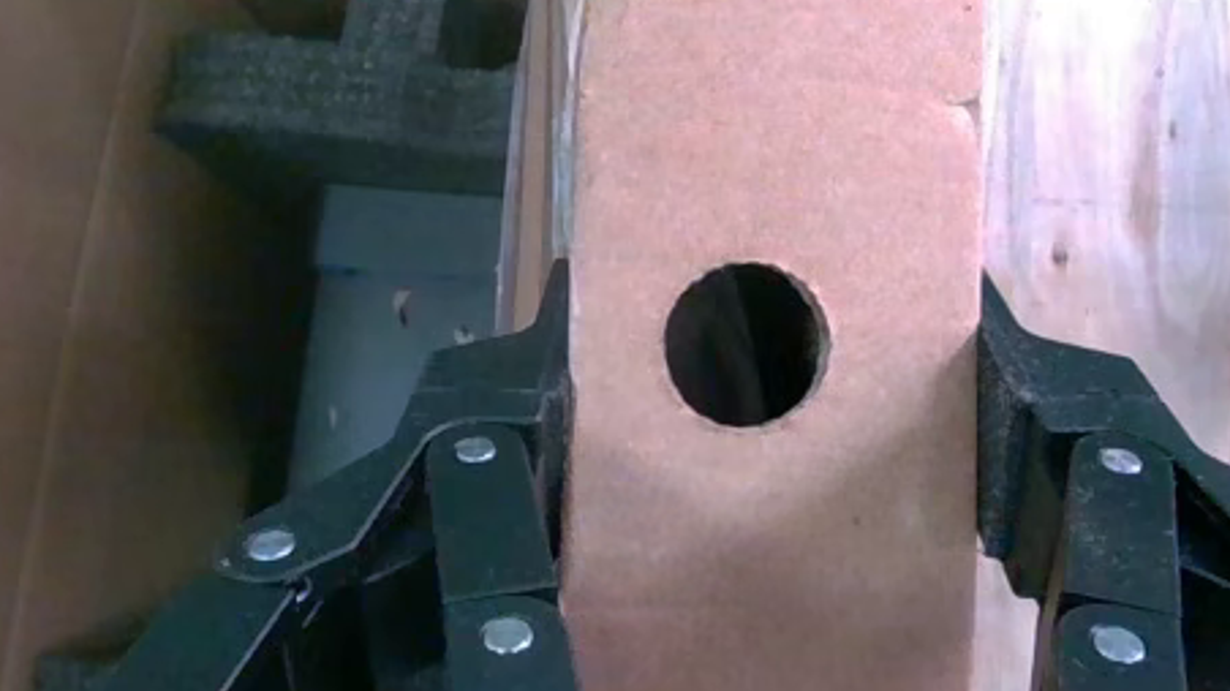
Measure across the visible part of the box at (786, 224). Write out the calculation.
Real size ≈ 4.8 cm
Endpoints: (575, 221), (981, 228)
Size in the image = √((981 - 575)² + (228 - 221)²) = 406 px
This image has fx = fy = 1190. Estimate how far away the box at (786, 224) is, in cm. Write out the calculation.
Depth = focal length × real size / size in the image = 1190 × 4.8 / 406 = 14.1 cm
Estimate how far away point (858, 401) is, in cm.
14.0
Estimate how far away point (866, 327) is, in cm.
14.0
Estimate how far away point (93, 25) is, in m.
0.452
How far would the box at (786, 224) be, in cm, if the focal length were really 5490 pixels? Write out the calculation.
Depth = focal length × real size / size in the image = 5490 × 4.8 / 406 = 64.9 cm
